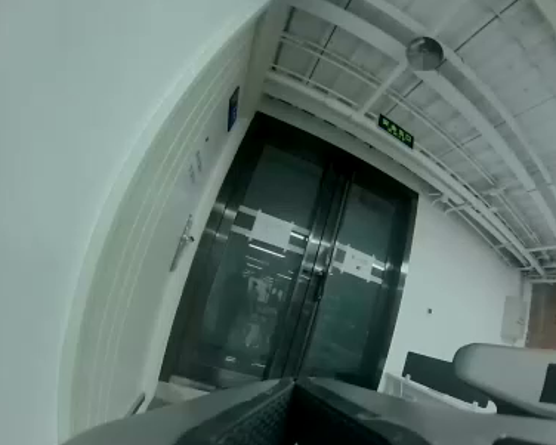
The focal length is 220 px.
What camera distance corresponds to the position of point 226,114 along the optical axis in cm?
120.9

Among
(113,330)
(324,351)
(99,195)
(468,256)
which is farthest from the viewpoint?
(468,256)

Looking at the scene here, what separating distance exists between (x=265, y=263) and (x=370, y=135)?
1436mm

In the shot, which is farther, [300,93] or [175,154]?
[300,93]

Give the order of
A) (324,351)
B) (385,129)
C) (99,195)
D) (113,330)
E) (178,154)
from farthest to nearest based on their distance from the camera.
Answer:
(324,351) → (385,129) → (178,154) → (113,330) → (99,195)

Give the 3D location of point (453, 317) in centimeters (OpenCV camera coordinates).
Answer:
(198.7, 98.5, 192.8)

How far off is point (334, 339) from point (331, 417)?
1942 mm

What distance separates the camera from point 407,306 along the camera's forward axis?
182.3 centimetres

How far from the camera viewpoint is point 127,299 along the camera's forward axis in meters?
0.687

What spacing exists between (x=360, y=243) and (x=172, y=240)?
1.603m

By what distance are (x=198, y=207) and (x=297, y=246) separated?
877mm

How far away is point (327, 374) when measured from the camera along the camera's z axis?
5.253ft

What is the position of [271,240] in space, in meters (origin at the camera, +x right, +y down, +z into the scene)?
(-0.056, 0.143, 1.824)

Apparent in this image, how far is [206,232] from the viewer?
1624 millimetres

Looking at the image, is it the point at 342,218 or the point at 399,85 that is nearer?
the point at 399,85

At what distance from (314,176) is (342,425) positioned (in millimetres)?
2106

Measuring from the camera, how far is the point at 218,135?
1.207 meters

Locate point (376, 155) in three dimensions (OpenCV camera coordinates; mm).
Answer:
(992, -714, 2192)

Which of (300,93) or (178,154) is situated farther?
(300,93)

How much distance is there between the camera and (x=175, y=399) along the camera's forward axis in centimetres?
122.8

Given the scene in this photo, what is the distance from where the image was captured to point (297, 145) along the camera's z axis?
2124mm

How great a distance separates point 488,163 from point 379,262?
1454 millimetres

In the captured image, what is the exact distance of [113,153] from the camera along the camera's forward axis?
39.2cm
